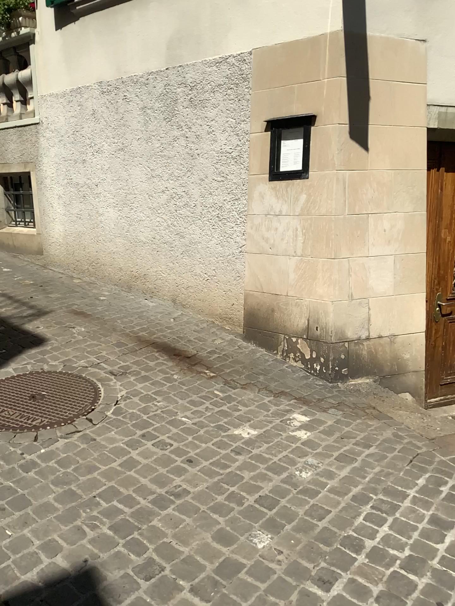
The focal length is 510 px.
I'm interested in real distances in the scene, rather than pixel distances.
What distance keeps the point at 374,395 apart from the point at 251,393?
2.86ft

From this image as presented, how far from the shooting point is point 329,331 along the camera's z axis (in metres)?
3.68

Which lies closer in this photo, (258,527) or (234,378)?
(258,527)

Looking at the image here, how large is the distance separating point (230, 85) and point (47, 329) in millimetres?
2412

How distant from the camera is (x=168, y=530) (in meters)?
1.98

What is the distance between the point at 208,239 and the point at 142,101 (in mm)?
1409

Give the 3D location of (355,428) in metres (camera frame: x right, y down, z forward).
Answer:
(0.73, 0.73, 2.91)

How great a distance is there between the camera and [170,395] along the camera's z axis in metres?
3.15

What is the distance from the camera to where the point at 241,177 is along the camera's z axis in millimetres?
4016

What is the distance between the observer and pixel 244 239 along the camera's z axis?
4027 millimetres

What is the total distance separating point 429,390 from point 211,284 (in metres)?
2.00

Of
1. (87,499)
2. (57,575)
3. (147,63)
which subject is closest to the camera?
(57,575)

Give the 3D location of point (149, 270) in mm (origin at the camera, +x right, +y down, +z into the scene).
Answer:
(-754, -299, 4820)

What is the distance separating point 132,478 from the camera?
2.30 metres

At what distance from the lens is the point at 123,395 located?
3086mm

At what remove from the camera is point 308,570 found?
1.81 m

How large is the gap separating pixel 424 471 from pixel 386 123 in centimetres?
237

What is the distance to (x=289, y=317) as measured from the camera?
3828mm

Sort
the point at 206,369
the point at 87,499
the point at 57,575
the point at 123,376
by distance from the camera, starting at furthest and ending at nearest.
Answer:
the point at 206,369, the point at 123,376, the point at 87,499, the point at 57,575

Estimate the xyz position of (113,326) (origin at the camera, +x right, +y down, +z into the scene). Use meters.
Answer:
(-0.95, 0.21, 4.19)

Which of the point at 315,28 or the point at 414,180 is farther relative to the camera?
the point at 414,180

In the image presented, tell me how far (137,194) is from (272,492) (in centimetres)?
328

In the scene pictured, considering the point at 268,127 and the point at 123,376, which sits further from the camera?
the point at 268,127
